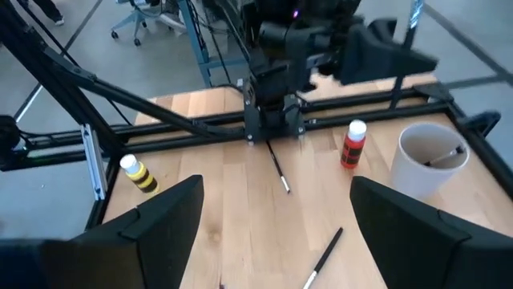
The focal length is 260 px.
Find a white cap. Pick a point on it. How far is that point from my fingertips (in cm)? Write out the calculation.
Where the fingertips would meet: at (280, 187), depth ≈ 10.9 cm
White cap: at (357, 132), depth ≈ 42.6 cm
Ahead = object depth - fingertip depth = 42.6 - 10.9 = 31.7 cm
Right of the fingertips ≈ 15.7 cm
Down from the fingertips ≈ -3.6 cm
Total distance = √(ahead² + right² + down²) = √(31.7² + 15.7² + (-3.6)²) = 35.6 cm
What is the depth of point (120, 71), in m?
2.386
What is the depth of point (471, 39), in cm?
202.8
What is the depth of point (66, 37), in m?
2.974
